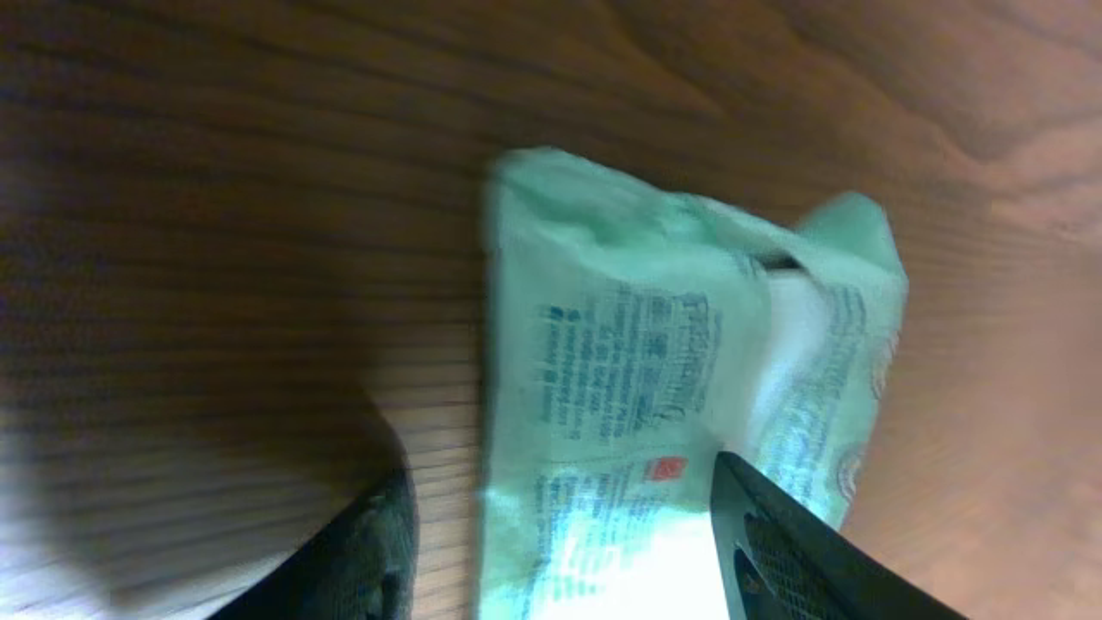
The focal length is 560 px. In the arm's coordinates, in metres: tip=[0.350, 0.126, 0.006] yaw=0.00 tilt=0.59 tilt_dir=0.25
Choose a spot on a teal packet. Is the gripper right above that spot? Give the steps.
Teal packet: pixel (694, 324)
Spot straight below the gripper: (532, 500)
Offset right in the picture: about 0.026 m
Offset up in the picture: about 0.031 m
Picture right, in the arm's axes = (cos(yaw), sin(yaw)) = (cos(0.00), sin(0.00)) = (1.000, 0.000)
Picture up, in the arm's axes = (-sin(yaw), cos(yaw)) = (0.000, 1.000)
Move = offset right * picture right + offset up * picture up = 0.026 * (1.000, 0.000) + 0.031 * (0.000, 1.000) = (0.026, 0.031) m
Target = tip + move = (0.350, 0.126) + (0.026, 0.031) = (0.376, 0.157) m
Distance to move = sqrt(0.026^2 + 0.031^2) = 0.040 m
Lined up (within 0.02 m)? 0.040 >= 0.02, so no
